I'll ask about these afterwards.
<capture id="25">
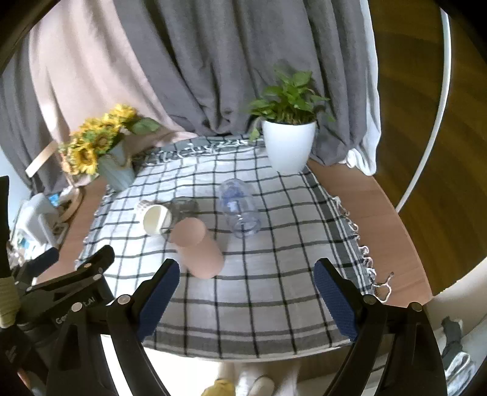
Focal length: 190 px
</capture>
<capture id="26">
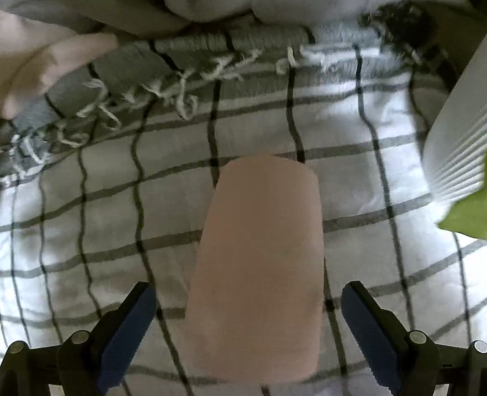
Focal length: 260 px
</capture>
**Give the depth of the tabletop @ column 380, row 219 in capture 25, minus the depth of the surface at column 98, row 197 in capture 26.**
7.9 in

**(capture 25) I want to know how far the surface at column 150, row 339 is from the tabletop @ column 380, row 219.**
21.8 in

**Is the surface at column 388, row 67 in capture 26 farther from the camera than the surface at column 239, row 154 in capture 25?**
no

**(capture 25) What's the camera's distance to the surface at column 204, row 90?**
18.0 in

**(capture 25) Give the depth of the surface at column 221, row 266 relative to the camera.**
13.2 in

